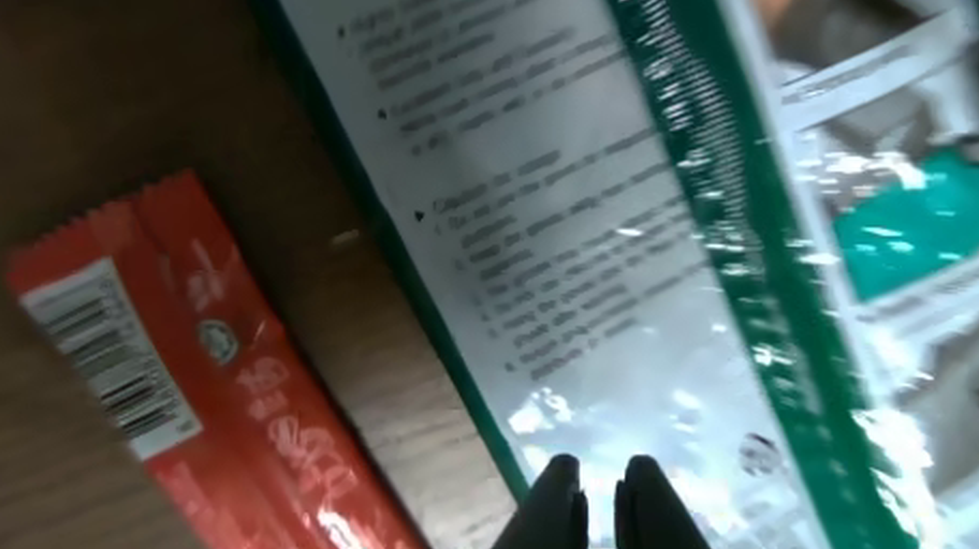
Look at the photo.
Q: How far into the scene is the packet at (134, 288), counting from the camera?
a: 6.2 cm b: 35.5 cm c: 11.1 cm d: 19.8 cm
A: c
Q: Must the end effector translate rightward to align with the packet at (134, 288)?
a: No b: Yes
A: a
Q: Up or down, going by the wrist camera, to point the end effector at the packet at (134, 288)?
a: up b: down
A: a
